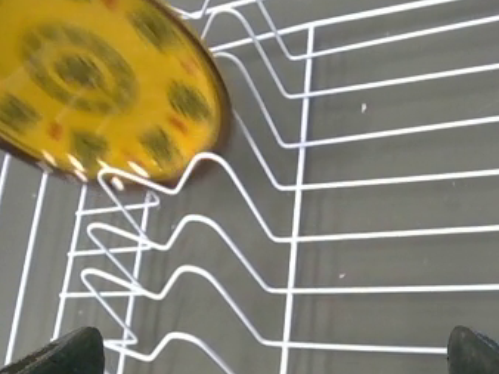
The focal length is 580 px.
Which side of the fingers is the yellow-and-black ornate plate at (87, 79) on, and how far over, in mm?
Estimate: 94 millimeters to the left.
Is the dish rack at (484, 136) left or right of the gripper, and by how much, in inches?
For the dish rack at (484, 136): 4 inches to the right.
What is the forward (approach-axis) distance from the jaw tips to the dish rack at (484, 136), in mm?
That'd be 173 millimeters.
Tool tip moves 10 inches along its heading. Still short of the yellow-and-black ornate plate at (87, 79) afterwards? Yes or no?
No.
